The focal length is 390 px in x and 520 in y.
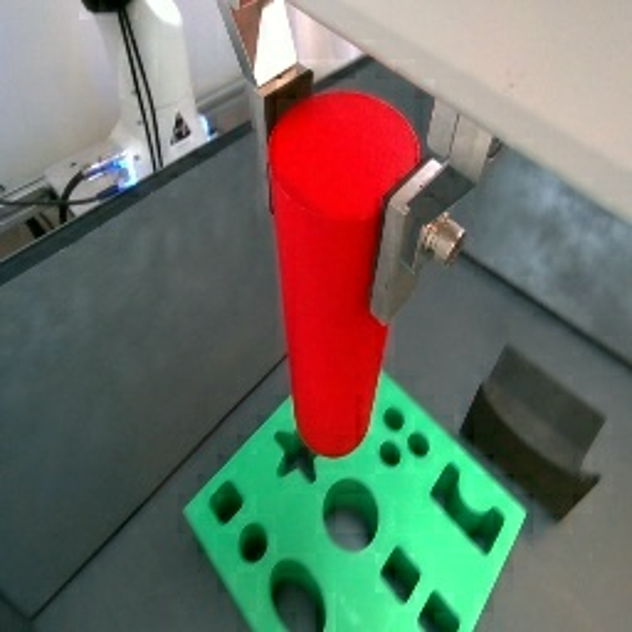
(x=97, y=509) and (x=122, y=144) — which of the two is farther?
(x=122, y=144)

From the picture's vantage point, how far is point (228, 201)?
0.470 m

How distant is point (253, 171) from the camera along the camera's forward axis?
0.490 metres

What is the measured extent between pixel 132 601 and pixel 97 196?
1.487 feet

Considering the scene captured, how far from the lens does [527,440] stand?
39.4cm

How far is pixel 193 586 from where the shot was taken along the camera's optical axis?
370 millimetres

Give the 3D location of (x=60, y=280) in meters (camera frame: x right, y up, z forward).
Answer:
(-0.237, 0.028, 0.366)

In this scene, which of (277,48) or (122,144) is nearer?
(277,48)

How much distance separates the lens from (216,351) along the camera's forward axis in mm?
456

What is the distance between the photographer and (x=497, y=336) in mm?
541

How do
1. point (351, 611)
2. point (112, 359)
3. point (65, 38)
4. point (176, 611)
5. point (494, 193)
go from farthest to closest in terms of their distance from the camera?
point (65, 38) → point (494, 193) → point (112, 359) → point (176, 611) → point (351, 611)

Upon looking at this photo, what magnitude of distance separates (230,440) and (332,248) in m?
0.367

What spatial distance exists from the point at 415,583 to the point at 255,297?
293 millimetres

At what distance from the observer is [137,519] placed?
40.1 cm

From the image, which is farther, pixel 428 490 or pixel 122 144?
pixel 122 144

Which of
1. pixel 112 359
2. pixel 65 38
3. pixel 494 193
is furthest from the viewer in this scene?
pixel 65 38

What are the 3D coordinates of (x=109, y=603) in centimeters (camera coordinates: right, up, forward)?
(-18.7, -20.1, 36.0)

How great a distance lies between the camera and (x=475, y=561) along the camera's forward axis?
0.339 metres

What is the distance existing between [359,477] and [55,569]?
29.4cm

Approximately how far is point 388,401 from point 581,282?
0.337 metres

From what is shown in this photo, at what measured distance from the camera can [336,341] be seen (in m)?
0.153

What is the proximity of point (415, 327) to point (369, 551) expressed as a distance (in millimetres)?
270

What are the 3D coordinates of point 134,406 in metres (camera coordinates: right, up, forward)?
(-0.182, -0.069, 0.403)
